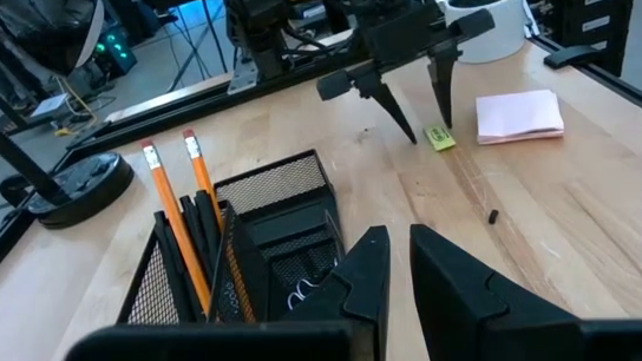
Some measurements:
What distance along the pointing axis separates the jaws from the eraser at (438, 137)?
293 millimetres along the approach axis.
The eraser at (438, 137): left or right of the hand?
Hmm, right.
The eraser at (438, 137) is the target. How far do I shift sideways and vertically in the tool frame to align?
Go 71 millimetres to the right and 48 millimetres down.
